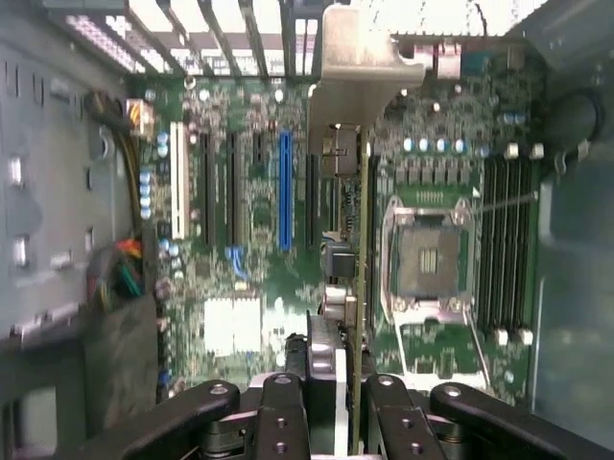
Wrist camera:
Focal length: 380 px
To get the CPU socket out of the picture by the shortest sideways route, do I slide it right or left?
right
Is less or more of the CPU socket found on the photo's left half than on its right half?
less
